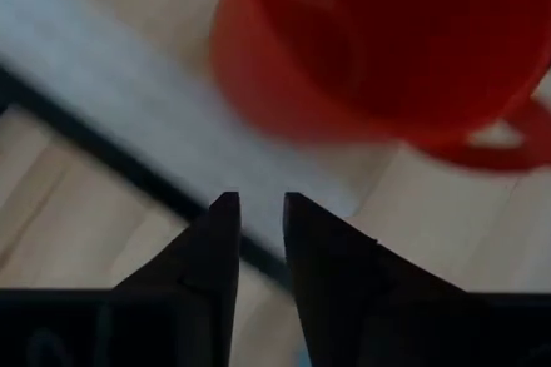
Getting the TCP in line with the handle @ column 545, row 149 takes 82 mm to the right and 14 mm up.
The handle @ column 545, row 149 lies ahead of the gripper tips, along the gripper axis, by 14 mm.
